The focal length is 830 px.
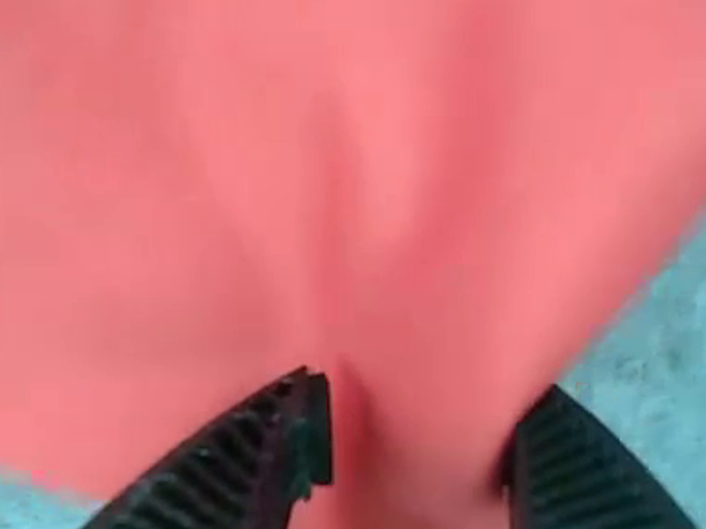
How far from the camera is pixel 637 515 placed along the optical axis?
9.7 centimetres

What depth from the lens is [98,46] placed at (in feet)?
0.454

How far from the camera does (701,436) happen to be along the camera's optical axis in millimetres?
172

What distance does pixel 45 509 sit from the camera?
0.188m

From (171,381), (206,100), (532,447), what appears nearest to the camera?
(532,447)

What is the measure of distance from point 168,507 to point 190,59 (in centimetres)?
7.4

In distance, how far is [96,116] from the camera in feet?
0.470

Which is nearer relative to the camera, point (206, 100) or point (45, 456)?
point (206, 100)

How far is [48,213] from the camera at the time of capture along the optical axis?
0.494 feet

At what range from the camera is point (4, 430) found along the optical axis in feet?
0.546

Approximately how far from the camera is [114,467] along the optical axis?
0.168 metres

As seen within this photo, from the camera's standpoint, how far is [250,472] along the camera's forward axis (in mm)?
110

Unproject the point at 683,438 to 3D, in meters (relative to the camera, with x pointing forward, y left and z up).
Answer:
(0.173, -0.069, -0.036)

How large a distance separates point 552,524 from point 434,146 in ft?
0.207

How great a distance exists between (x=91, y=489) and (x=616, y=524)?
0.112 metres

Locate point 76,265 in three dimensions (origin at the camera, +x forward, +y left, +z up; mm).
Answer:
(154, 51, 0)

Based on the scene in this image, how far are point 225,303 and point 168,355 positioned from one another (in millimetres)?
16

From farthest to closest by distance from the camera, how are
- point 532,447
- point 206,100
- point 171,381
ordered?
1. point 171,381
2. point 206,100
3. point 532,447

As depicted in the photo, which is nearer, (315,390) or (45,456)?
(315,390)

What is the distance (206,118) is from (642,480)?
89 millimetres

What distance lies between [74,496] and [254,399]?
0.066m

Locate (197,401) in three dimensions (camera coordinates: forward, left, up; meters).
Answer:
(0.162, 0.030, -0.027)
